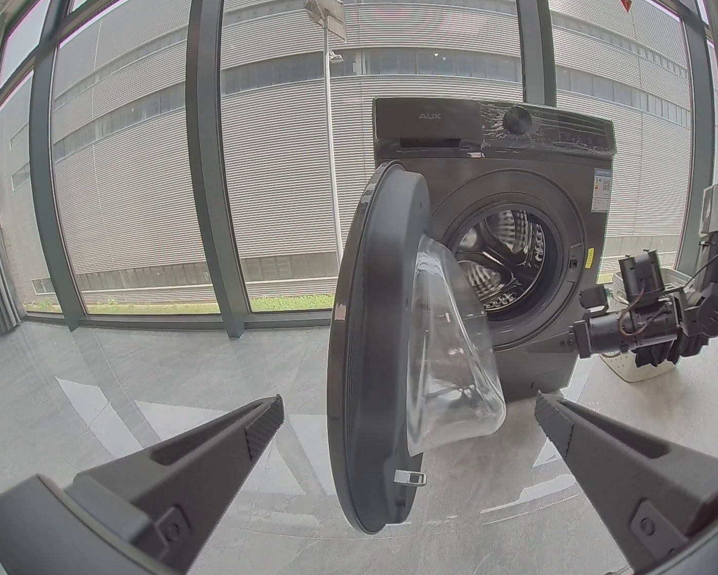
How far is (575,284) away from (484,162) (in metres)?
0.413

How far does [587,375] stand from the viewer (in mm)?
740

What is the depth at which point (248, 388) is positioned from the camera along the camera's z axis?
3.163 feet

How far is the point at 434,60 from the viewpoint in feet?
2.862

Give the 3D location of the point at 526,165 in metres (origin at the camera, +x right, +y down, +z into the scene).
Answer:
(0.342, -0.252, 0.453)

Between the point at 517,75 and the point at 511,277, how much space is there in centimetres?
100.1

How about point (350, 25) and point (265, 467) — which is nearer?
point (265, 467)

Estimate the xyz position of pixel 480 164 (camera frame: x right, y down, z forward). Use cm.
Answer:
(23.8, -24.4, 46.4)

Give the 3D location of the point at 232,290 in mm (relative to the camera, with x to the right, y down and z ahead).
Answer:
(-608, 23, 1259)

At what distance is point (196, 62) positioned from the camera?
0.811 meters

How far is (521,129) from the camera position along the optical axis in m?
0.420

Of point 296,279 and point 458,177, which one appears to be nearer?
point 458,177

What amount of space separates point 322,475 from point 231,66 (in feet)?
5.172

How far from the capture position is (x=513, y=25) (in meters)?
0.748

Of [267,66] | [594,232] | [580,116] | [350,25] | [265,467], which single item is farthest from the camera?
[267,66]

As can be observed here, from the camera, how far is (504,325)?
62.1 centimetres

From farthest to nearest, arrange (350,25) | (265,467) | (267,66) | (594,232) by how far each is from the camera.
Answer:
(267,66) > (350,25) > (265,467) > (594,232)

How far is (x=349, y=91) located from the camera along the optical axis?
96.4 centimetres

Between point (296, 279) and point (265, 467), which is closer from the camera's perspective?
point (265, 467)

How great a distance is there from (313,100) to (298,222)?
21.54 inches

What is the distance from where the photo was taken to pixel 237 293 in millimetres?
1302

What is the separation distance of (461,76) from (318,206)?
865 mm

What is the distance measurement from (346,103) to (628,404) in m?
1.555
